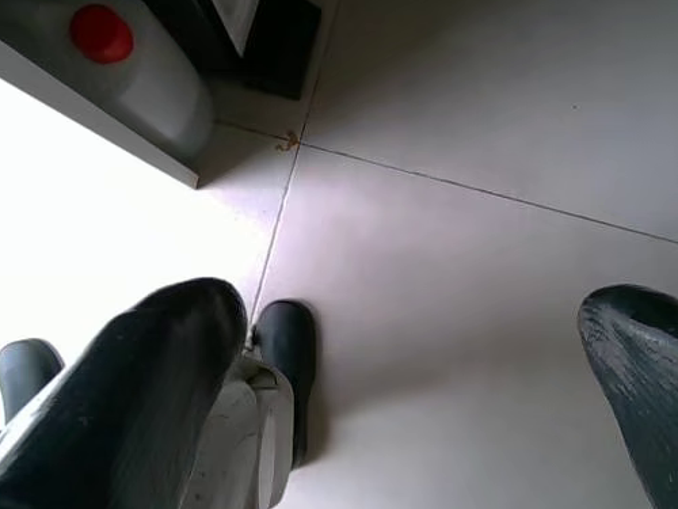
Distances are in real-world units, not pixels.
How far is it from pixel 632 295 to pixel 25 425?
0.084 metres

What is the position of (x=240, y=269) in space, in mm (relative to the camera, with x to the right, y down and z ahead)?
(-116, 18, 657)

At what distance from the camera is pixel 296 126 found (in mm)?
659

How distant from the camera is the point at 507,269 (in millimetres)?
642

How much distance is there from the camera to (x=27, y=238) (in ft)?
2.188

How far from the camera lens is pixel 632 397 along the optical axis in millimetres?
83

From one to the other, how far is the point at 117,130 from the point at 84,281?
0.249 meters

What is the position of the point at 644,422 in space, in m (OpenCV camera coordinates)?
(0.046, 0.025, 0.080)

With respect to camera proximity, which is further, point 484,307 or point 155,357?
point 484,307

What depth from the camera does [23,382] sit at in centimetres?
59.9

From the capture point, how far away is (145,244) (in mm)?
661

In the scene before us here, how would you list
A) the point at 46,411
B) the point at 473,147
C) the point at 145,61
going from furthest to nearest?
the point at 473,147
the point at 145,61
the point at 46,411

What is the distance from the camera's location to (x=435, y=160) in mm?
653

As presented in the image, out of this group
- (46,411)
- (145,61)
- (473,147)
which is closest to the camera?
(46,411)

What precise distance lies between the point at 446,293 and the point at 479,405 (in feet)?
0.443

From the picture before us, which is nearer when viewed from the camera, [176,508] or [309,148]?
[176,508]

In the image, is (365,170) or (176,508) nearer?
(176,508)

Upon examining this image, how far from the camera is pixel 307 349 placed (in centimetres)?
63.8

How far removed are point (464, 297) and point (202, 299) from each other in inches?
22.94

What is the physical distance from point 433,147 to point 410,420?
1.064 ft

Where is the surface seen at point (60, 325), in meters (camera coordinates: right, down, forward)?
(-0.330, 0.084, 0.665)

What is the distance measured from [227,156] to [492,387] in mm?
417

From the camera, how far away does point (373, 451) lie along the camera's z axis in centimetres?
64.0
